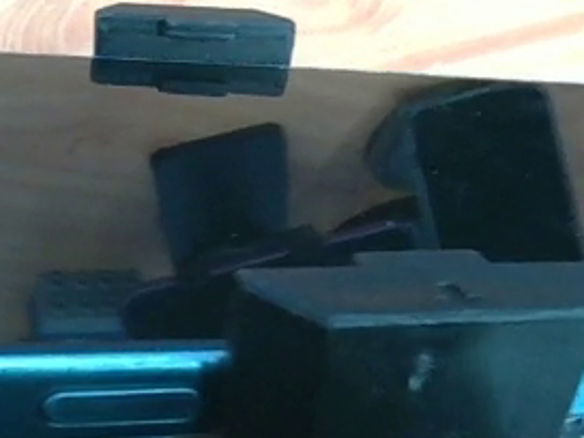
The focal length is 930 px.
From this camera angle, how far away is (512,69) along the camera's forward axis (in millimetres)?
397

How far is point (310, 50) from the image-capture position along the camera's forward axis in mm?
356

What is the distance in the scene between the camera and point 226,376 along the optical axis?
3.00 inches

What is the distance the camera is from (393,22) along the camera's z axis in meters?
0.373

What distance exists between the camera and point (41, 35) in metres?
0.312

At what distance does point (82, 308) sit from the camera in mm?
79

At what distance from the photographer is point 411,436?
7.2cm

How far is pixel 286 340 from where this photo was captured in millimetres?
69
